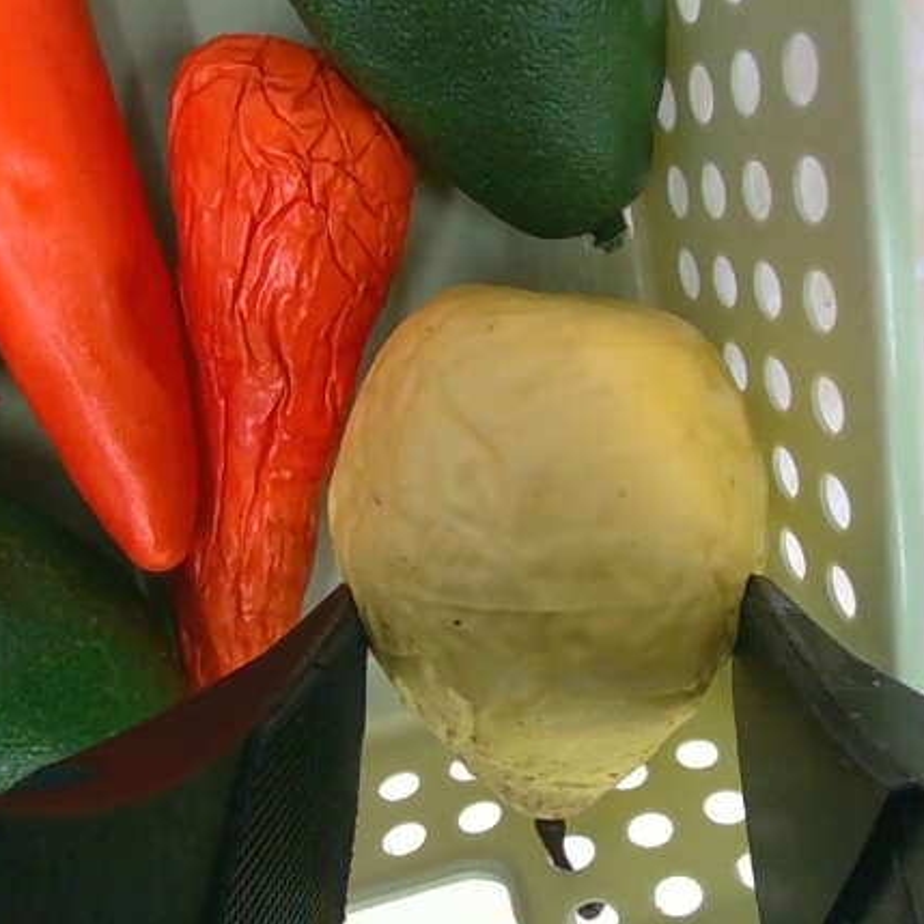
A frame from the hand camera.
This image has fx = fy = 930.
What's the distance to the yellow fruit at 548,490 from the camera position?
In this image, the depth of the yellow fruit at 548,490 is roughly 11.3 cm.

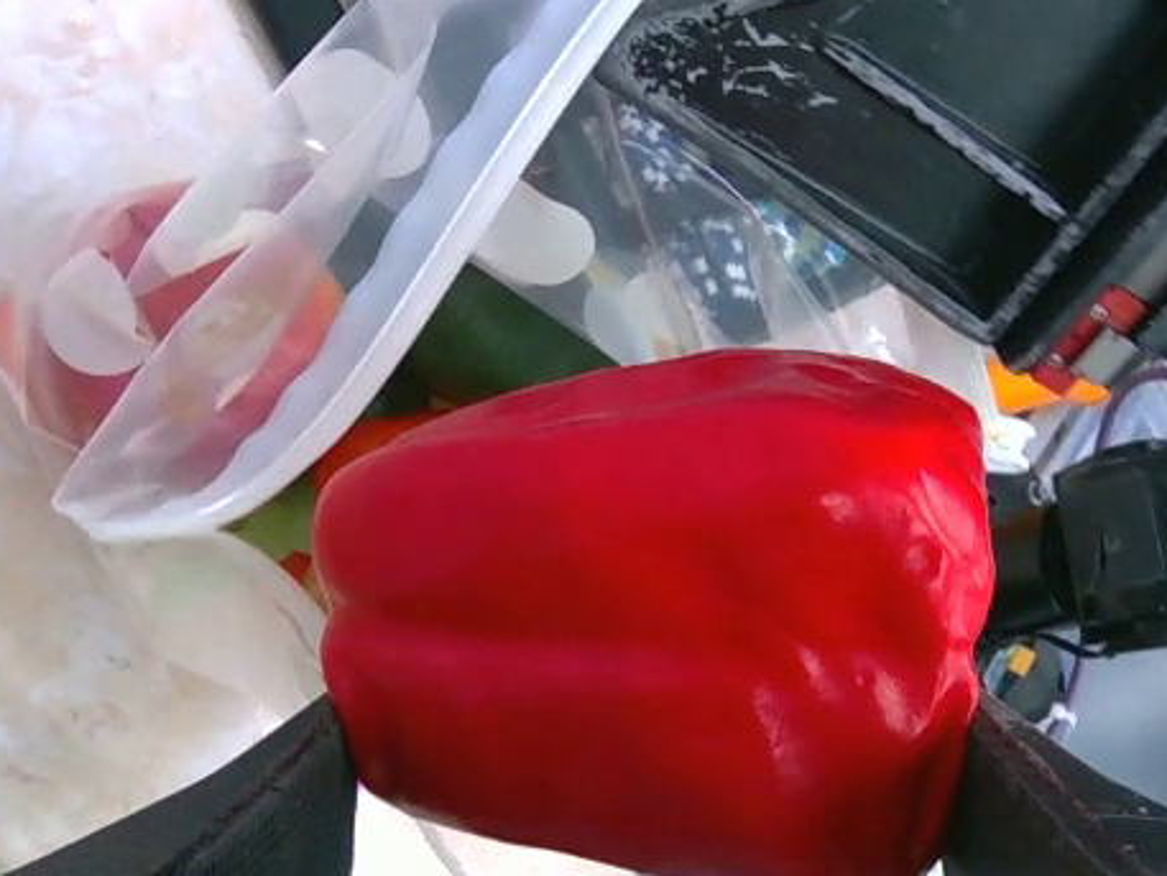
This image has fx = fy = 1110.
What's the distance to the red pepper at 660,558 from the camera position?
In this image, the depth of the red pepper at 660,558 is roughly 11.6 cm.

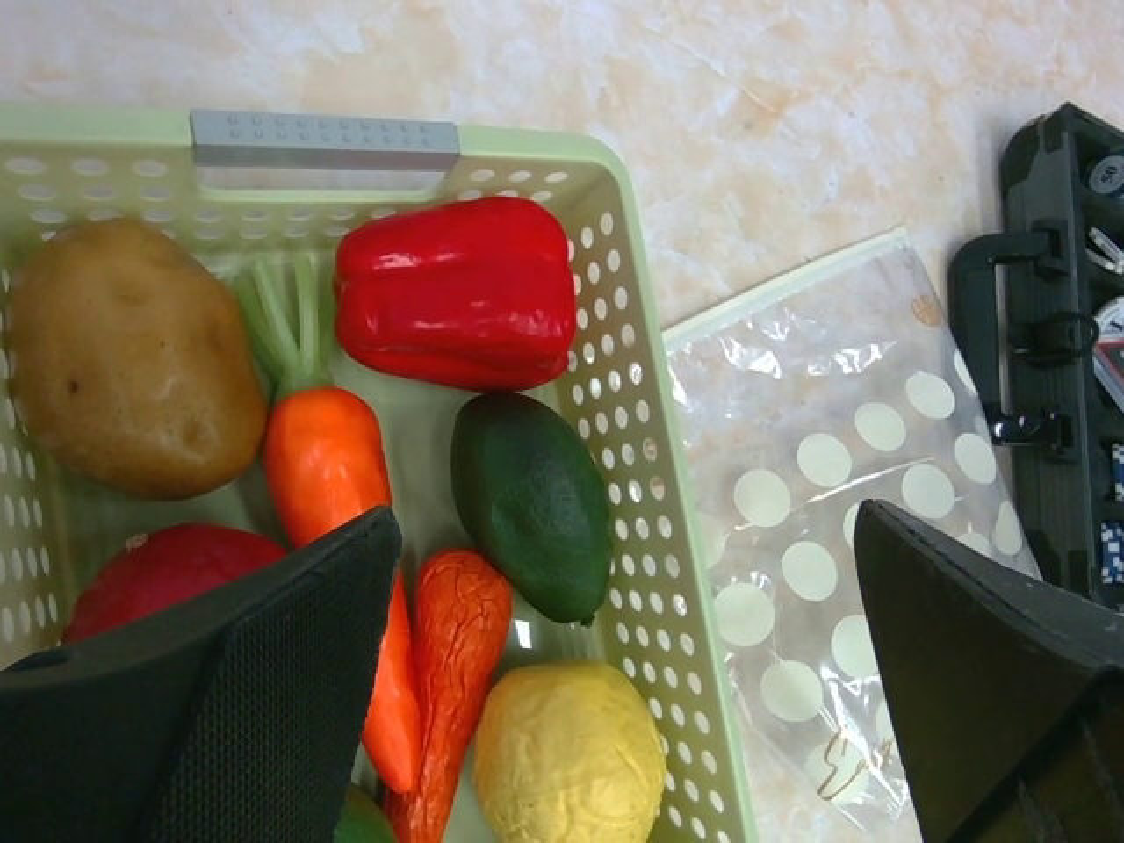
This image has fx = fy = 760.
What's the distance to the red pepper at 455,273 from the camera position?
In this image, the depth of the red pepper at 455,273 is roughly 26.7 cm.

